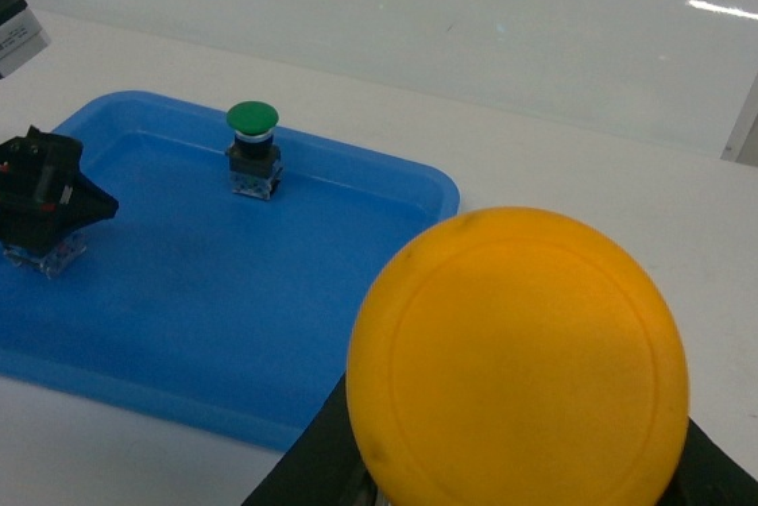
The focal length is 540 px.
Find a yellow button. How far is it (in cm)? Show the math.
Pixel: (519, 366)
Endpoints: (348, 356), (684, 356)
Size in pixels = 684 - 348 = 336 px
Physical size: about 4.0 cm
Distance = focal length * physical size / size in pixels = 540 * 4.0 / 336 = 6.4 cm
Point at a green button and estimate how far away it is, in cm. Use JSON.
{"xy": [251, 120], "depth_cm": 39.9}
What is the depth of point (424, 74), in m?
0.630
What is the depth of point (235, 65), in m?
0.595
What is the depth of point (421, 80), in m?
0.633
